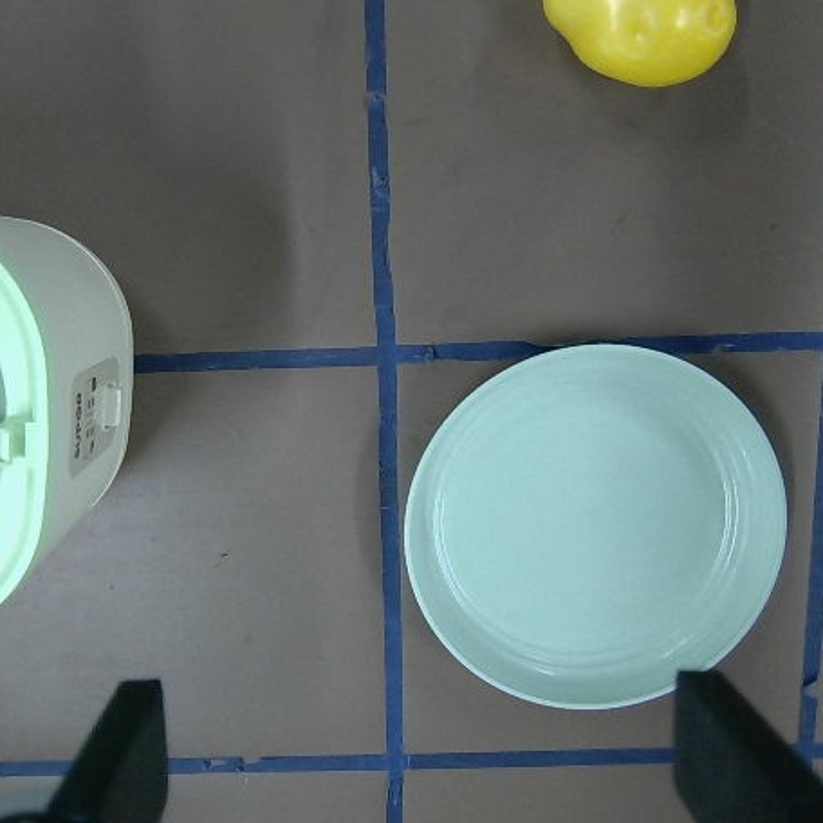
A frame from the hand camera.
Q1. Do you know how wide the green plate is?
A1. About 20.3 cm

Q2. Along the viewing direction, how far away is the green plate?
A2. About 45.7 cm

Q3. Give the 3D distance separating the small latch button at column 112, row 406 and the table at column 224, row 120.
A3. About 16.0 cm

